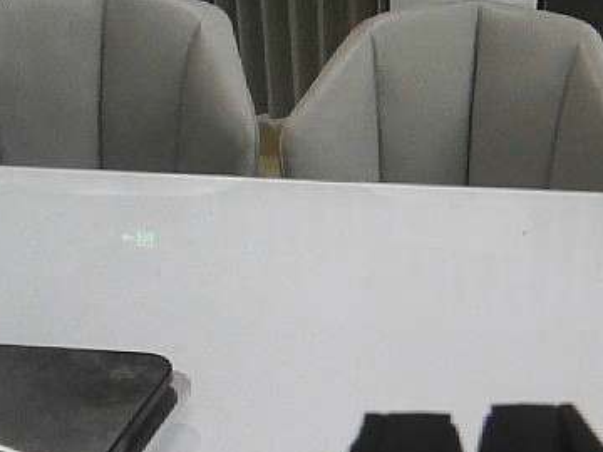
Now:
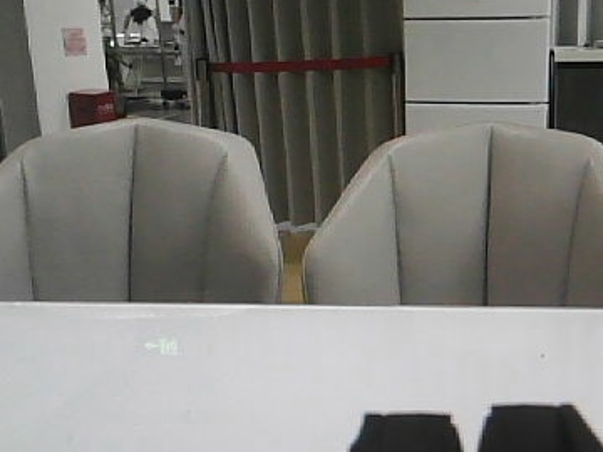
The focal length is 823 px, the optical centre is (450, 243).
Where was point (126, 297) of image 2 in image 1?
[97, 164]
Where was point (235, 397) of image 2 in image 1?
[208, 261]
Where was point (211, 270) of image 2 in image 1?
[185, 144]
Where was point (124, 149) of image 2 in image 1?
[93, 15]
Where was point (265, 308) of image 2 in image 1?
[241, 181]
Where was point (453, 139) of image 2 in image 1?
[439, 16]
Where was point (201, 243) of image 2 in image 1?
[175, 116]
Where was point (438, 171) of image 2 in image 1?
[422, 49]
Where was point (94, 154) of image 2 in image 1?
[61, 17]
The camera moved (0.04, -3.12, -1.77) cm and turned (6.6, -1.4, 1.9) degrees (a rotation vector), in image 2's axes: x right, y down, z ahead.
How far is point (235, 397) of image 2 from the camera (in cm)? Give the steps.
Same point in image 1: (208, 261)
Lens distortion: small
With the camera's turn undone = (208, 261) rotated by (-6.6, 1.4, -1.9) degrees = (230, 364)
Disparity in y = 364 - 397 = -33 px
Pixels from centre = 364 - 243 = 121 px
Depth = (focal length * move down - pixels from centre * move ahead) / disparity = (823 * (-3.12) - 121 * (-1.77)) / (-33) = (-2567.76 - (-214.17)) / (-33) = -2353.59 / (-33) = 71.3 cm
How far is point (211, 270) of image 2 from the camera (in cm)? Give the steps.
Same point in image 1: (185, 144)
Lens distortion: small
With the camera's turn undone = (185, 144) rotated by (-6.6, 1.4, -1.9) degrees = (207, 248)
Disparity in y = 248 - 270 = -22 px
Pixels from centre = 248 - 243 = 5 px
Depth = (focal length * move down - pixels from centre * move ahead) / disparity = (823 * (-3.12) - 5 * (-1.77)) / (-22) = (-2567.76 - (-8.85)) / (-22) = -2558.91 / (-22) = 116.3 cm
